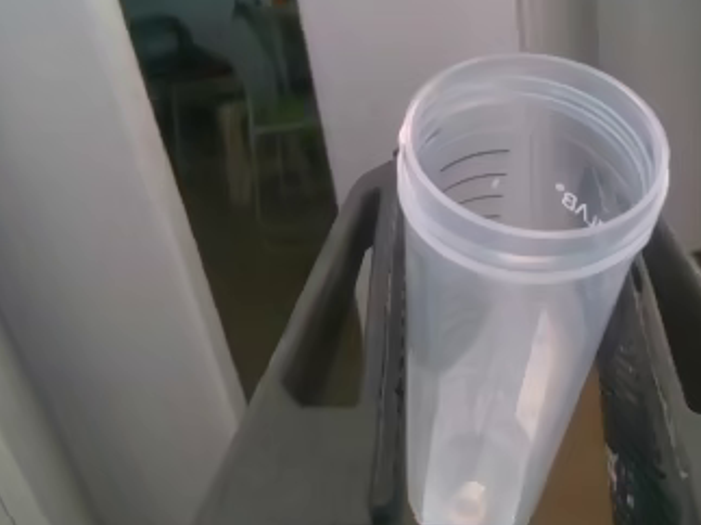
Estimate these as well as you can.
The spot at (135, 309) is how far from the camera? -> about 98.2 cm
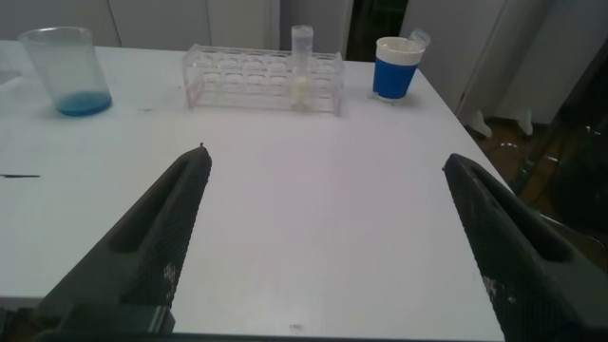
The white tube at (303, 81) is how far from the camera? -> about 46.2 cm
